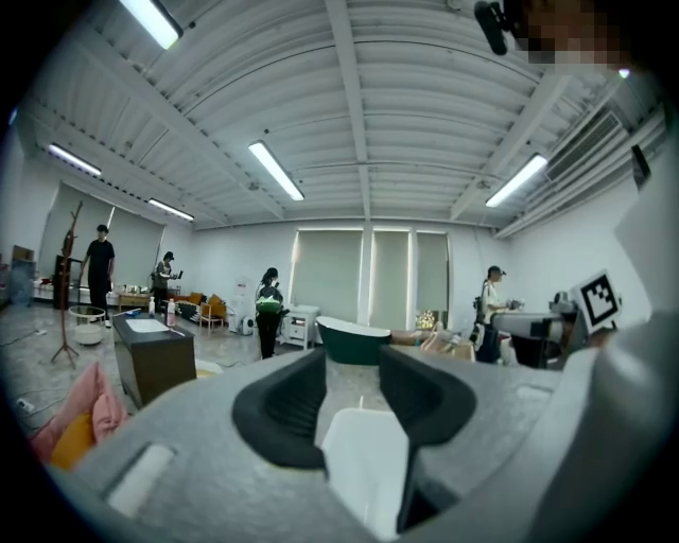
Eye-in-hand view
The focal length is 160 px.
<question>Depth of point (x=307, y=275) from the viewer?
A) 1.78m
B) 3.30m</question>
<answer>B</answer>
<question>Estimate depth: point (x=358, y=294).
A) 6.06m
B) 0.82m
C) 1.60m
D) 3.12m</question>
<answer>D</answer>
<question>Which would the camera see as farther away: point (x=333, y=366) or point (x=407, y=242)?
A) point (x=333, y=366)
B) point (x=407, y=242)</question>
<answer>B</answer>
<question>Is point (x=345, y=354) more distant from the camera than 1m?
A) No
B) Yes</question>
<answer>B</answer>
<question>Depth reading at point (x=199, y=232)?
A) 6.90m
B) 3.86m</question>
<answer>B</answer>
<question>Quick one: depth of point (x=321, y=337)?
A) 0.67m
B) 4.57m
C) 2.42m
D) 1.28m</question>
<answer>C</answer>
